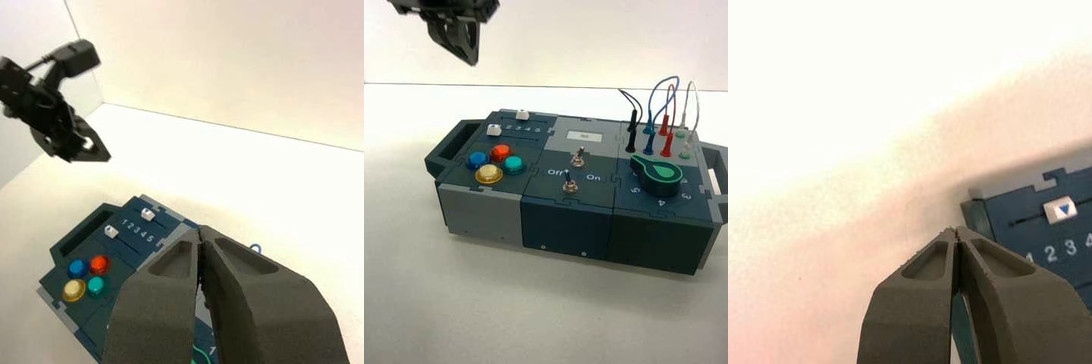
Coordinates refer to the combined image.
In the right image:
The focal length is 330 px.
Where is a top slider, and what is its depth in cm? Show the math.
Location: (1060, 211)
Endpoints: (1046, 214), (1075, 204)
Size in pixels = sqrt((1075 - 1046)^2 + (214 - 204)^2) = 31 px
Real size: about 2.1 cm
Distance = focal length * real size / size in pixels = 330 * 2.1 / 31 = 22.4 cm
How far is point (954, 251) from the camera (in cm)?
11.0
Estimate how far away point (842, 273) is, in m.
0.311
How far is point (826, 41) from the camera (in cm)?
32.2
